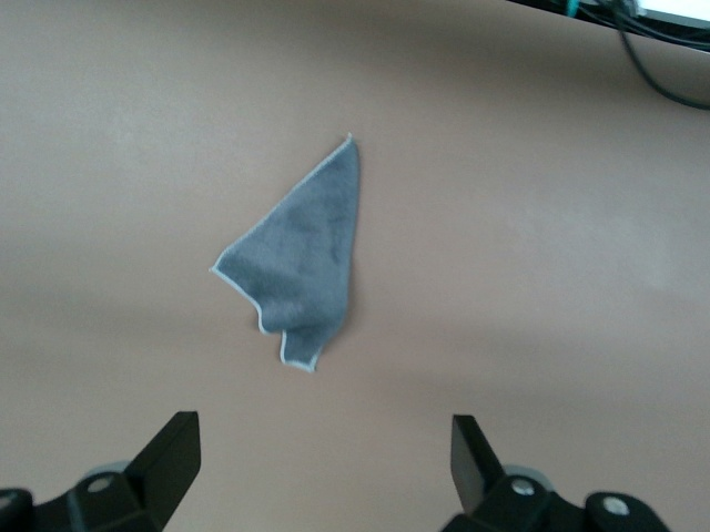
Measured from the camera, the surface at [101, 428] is 532mm away.
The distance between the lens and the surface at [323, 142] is 504mm.
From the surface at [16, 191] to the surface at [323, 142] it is 366mm.
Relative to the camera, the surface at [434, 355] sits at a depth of 534mm.
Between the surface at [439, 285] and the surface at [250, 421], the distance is 291mm.
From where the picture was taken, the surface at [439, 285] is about 525mm away.
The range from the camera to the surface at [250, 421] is 537mm.
